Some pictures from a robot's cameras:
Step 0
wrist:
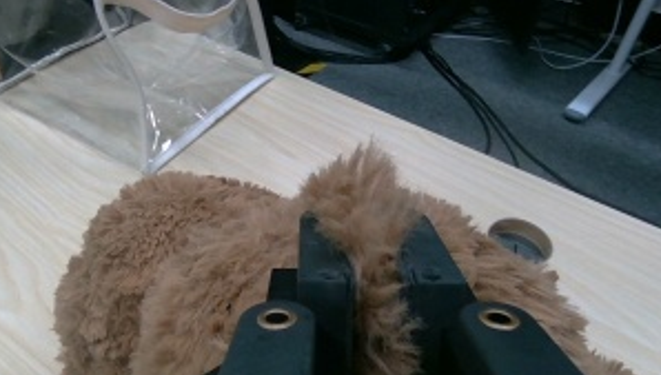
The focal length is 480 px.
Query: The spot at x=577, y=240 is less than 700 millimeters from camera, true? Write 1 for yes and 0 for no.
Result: 1
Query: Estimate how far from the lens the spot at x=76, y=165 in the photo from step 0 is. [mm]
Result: 434 millimeters
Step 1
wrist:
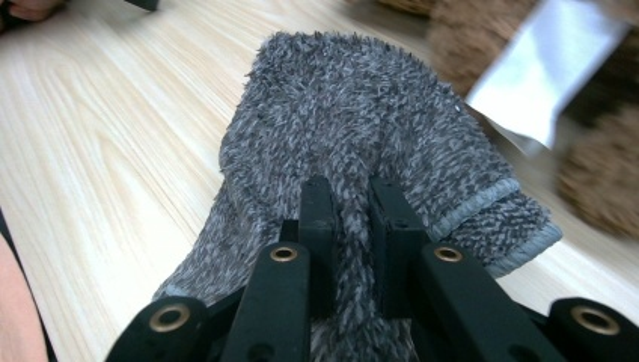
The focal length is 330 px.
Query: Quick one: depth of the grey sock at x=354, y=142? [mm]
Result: 128 millimeters
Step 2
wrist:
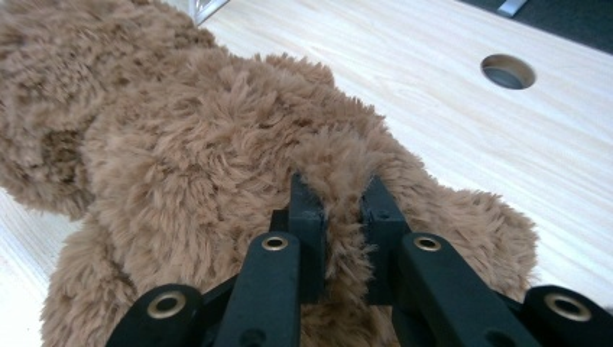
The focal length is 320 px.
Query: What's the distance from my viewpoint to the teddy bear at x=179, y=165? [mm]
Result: 102 millimeters
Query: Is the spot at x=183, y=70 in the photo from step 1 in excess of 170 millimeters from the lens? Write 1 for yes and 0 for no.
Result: 1
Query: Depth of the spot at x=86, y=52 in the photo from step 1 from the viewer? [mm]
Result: 273 millimeters
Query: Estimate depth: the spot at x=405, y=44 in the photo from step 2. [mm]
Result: 320 millimeters
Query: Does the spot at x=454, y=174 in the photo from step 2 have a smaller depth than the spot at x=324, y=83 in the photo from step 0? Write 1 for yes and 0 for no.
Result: 1
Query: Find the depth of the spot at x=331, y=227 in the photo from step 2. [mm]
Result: 82 millimeters
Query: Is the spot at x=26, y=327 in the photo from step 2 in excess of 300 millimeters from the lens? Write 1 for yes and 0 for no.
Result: 0
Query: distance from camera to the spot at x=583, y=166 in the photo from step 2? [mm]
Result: 244 millimeters
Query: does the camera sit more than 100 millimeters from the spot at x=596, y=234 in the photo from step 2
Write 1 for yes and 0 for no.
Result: 1
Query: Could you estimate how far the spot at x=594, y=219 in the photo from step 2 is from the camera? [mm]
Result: 221 millimeters
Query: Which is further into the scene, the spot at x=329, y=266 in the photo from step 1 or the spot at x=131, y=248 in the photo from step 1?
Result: the spot at x=131, y=248 in the photo from step 1
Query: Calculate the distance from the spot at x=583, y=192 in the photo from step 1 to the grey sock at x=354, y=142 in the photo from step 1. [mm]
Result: 113 millimeters
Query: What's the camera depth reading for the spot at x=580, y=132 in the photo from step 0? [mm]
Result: 1577 millimeters
